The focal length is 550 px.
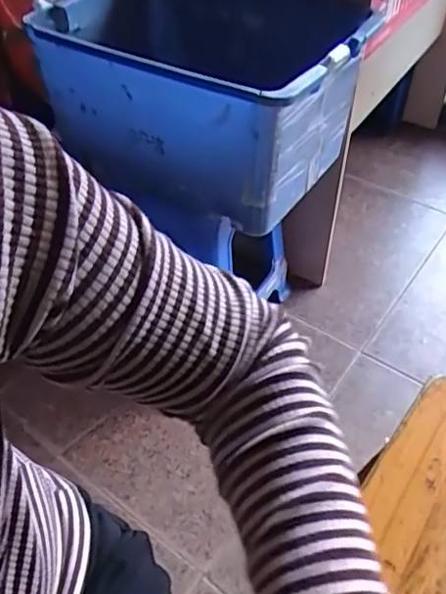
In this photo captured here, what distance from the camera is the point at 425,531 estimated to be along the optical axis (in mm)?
315

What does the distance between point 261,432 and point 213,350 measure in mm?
47

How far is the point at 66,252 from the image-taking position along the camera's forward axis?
208 millimetres

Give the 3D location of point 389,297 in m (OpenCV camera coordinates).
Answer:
(0.433, 0.002, 1.429)

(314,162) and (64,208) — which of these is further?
(314,162)

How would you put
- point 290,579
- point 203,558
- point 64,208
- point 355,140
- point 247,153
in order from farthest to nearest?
point 355,140 → point 203,558 → point 247,153 → point 290,579 → point 64,208

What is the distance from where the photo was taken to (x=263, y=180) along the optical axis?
83.4 cm

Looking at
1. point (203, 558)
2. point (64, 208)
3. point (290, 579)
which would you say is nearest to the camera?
point (64, 208)

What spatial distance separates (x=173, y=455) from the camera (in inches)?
45.28

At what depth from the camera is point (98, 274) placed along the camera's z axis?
0.745ft

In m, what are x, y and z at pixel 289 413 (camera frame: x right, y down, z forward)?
(0.033, 0.058, 0.276)

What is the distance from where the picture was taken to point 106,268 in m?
0.229

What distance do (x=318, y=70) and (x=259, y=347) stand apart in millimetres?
578

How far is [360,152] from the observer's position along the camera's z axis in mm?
1848

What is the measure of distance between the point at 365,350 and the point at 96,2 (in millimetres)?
950

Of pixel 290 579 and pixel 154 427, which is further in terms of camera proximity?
pixel 154 427

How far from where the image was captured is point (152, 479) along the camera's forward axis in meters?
1.119

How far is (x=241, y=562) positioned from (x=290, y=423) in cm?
82.4

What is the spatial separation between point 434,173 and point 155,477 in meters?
1.299

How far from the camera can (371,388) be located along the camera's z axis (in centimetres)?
132.7

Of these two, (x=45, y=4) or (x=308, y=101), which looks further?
(x=45, y=4)

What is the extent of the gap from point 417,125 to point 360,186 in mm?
363

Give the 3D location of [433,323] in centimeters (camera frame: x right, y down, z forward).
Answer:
(53.4, 6.7, 139.8)
